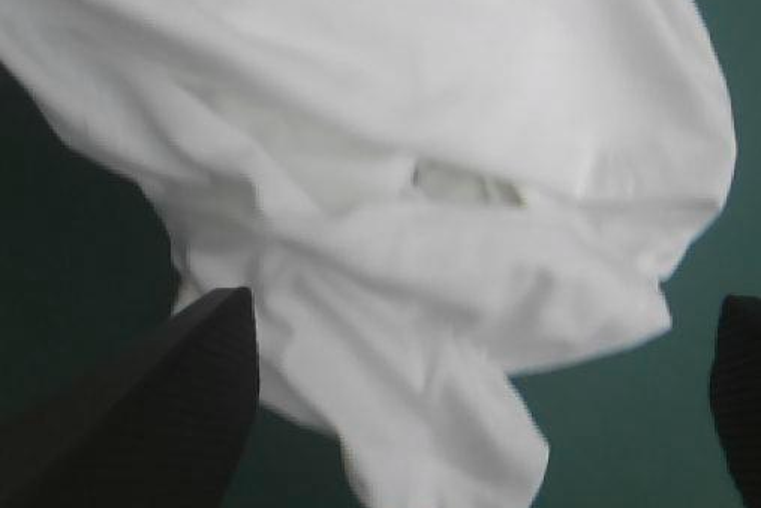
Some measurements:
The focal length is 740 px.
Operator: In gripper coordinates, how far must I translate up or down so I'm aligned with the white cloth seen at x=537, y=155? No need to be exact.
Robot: 3 cm down
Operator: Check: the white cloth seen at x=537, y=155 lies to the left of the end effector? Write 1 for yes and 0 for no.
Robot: 0
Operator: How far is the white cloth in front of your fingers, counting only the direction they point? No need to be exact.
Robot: 17 cm
